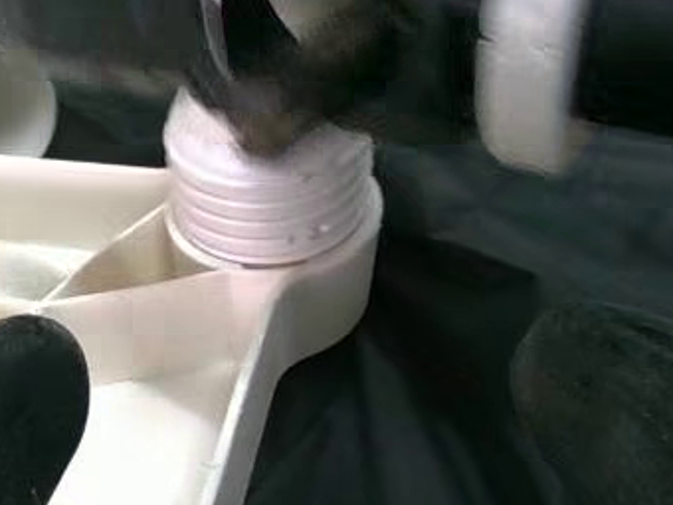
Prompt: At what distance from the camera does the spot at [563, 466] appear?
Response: 9.2 cm

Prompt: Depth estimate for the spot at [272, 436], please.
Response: 20.9 cm

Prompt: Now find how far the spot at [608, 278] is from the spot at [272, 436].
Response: 12.4 cm

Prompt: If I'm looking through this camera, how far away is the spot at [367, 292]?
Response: 23.1 cm

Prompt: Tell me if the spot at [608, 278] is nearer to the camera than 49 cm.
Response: Yes

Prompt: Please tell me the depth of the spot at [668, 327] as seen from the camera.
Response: 8.4 cm

